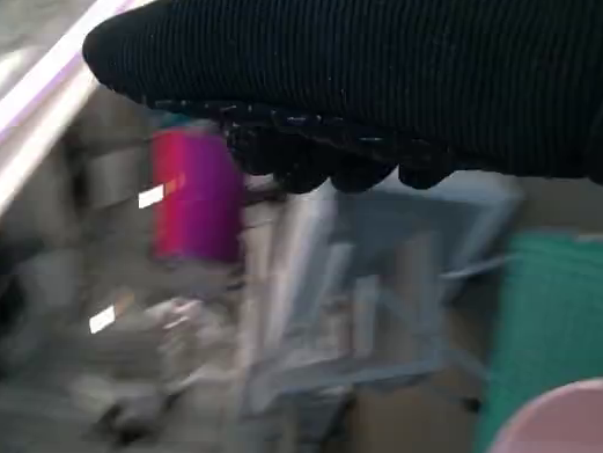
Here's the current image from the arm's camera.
1. Can you tell how far the spot at (x=144, y=239) is from the camera?
Options: 4.48 metres | 21.44 metres | 9.80 metres
4.48 metres
2. What's the range from the camera to the spot at (x=289, y=416)?
Options: 23.74 metres | 12.27 metres | 6.35 metres | 3.28 metres
3.28 metres
3. The spot at (x=373, y=438) and the spot at (x=288, y=450): which one is nearer to the camera?
Options: the spot at (x=288, y=450) | the spot at (x=373, y=438)
the spot at (x=373, y=438)
4. From this vantage point, how far off is the spot at (x=250, y=431)?
Options: 5.05 metres | 3.32 metres
3.32 metres
